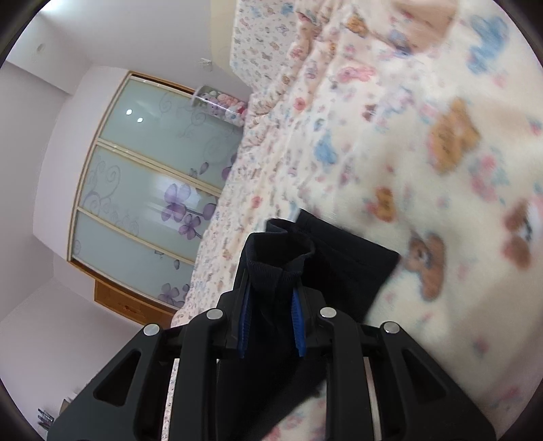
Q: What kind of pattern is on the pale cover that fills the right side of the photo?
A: A multicolored floral-like print
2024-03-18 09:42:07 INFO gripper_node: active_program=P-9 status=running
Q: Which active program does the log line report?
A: The log line reports the active program as P-9.
Q: Depth estimate for the blanket seen at [441, 142], please. A rough figure will do.
A: 7 cm
Q: Okay, the point at [442, 151] versus the point at [194, 159]: which one's closer to the camera?
A: the point at [442, 151]
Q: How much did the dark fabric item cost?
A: The photo can't tell us what the dark fabric cost.
Q: In this picture, how far from the camera is the point at [96, 174]? A rough figure will do.
A: 175 cm
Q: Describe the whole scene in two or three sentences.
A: The tilted view shows dark fabric bunched up on a pale cover with a colorful print, with dark gripper fingers at the bottom edge. In the background are a white wall and a wooden-framed cabinet with frosted panels decorated with purple shapes.
Q: How much is the distance from the point at [96, 174] to the blanket seen at [441, 142]? A rough figure will do.
A: 273 cm
